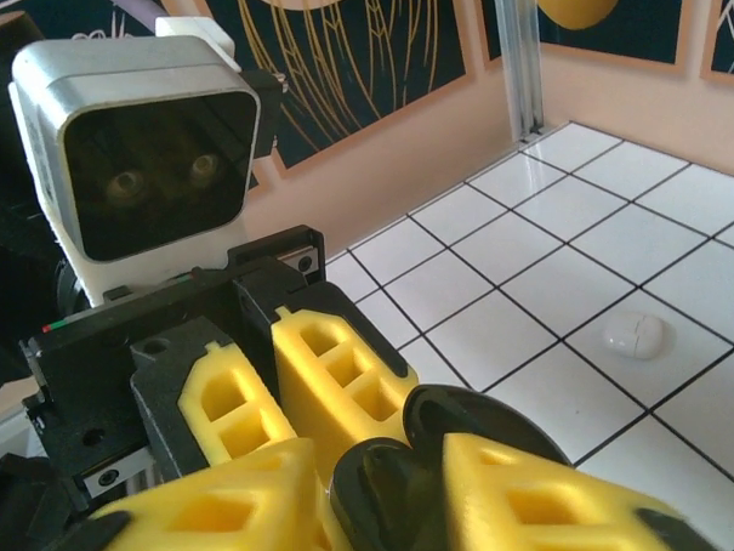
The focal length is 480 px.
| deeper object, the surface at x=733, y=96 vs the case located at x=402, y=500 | the surface at x=733, y=96 |
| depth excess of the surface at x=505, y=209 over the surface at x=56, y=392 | 0.51 m |
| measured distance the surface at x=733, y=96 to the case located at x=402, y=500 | 0.61 m |
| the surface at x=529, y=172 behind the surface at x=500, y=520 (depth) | 0.61 m |
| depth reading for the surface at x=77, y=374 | 0.12 m |
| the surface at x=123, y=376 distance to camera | 0.13 m |
